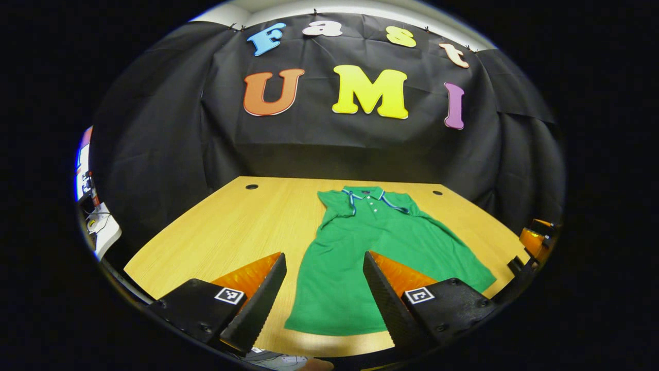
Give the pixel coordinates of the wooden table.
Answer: x=226, y=232
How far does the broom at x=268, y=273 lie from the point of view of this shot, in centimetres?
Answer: can't see any broom
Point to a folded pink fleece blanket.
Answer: not in view
